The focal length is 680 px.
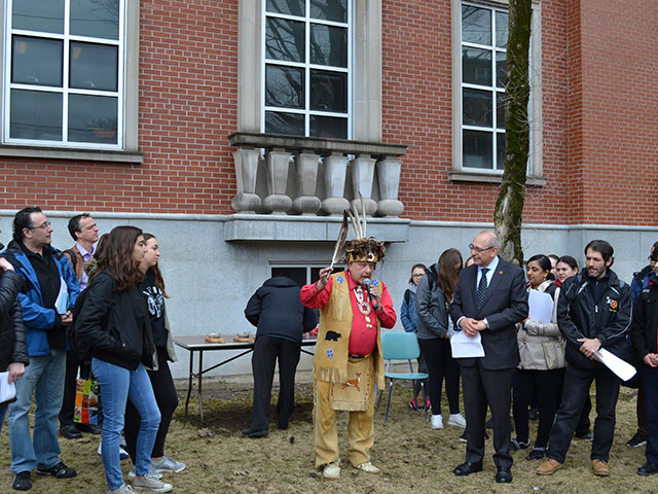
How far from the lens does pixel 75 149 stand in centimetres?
884

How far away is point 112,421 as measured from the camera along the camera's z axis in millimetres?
4805

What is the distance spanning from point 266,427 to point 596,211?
315 inches

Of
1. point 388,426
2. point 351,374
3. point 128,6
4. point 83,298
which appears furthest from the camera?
point 128,6

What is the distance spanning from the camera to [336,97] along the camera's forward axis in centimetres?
1073

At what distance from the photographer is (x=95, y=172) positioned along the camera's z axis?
29.6ft

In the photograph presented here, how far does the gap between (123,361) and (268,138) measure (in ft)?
17.2

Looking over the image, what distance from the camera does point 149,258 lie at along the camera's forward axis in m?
5.20

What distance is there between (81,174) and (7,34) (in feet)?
6.61

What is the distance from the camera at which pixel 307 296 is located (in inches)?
223

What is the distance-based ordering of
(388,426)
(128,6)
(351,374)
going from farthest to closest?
(128,6) > (388,426) > (351,374)

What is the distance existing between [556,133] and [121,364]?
32.1 feet

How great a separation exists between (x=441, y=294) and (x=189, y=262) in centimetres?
384

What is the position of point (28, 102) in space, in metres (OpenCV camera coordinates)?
(-3.96, -1.90, 8.89)

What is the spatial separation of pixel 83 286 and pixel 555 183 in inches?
343

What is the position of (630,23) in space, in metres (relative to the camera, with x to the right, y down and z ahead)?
(5.59, -4.14, 12.52)

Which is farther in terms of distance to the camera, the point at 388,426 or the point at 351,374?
the point at 388,426

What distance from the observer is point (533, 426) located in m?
7.41

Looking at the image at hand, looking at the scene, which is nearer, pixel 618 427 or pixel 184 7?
pixel 618 427

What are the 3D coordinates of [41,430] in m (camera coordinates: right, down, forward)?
(-2.29, 1.46, 5.39)

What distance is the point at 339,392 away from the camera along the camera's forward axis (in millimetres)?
5691

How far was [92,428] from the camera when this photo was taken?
6.29 meters

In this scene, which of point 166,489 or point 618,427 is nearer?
point 166,489
